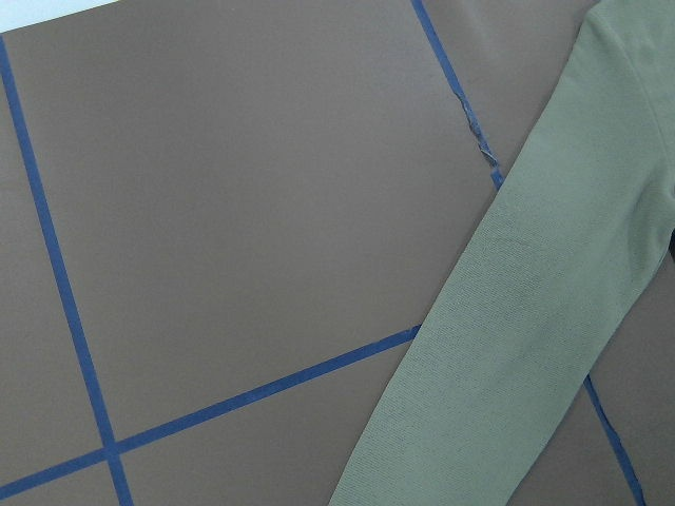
The front-to-back separation from the surface at [257, 450] back to the surface at [391, 92] is 7.3 centimeters.
The distance from the camera to the surface at [59, 195] is 43.6 centimeters.
In this image, the depth of the surface at [181, 469] is roughly 39.9 centimeters.
The distance of the surface at [59, 195] from the surface at [529, 460] is about 47.2 centimeters.
The distance from the camera to the surface at [109, 332] is 41.6 centimeters.
The 3D distance between the surface at [109, 332] and the surface at [257, 450] comes to 16.0 centimeters.
